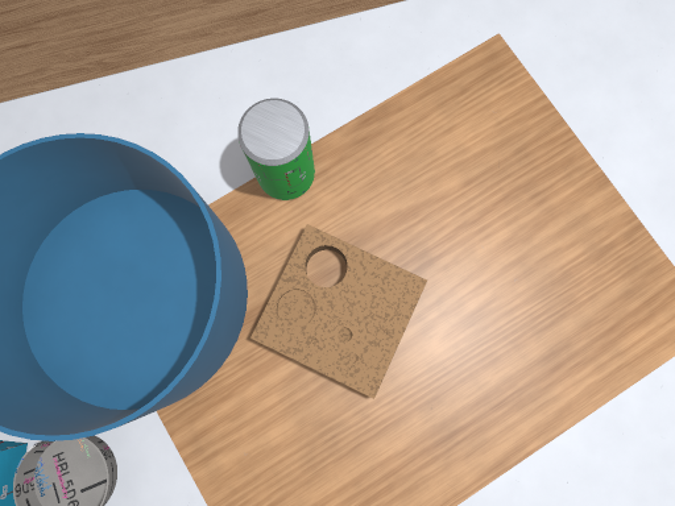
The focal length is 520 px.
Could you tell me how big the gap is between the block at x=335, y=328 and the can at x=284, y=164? 1.5 inches
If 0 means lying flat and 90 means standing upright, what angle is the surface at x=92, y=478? 0 degrees
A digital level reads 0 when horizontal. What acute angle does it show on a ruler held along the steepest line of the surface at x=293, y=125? 0 degrees
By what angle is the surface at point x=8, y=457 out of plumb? 0 degrees
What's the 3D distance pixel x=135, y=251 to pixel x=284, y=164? 8.6 inches
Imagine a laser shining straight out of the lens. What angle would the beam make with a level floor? 80 degrees
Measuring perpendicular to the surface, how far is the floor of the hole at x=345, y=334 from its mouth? 0.2 inches
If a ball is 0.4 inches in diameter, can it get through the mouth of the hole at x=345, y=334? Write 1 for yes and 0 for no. 1
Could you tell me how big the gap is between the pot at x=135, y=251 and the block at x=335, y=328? 0.6 inches
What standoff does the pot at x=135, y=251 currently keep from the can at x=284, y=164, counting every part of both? 2.2 inches
